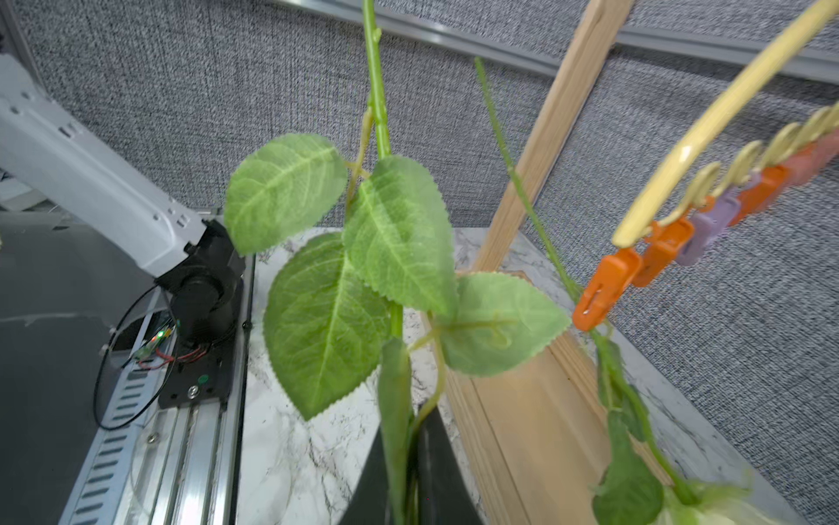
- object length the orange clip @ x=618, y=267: 6.1 centimeters
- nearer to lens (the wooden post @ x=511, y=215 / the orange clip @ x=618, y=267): the orange clip
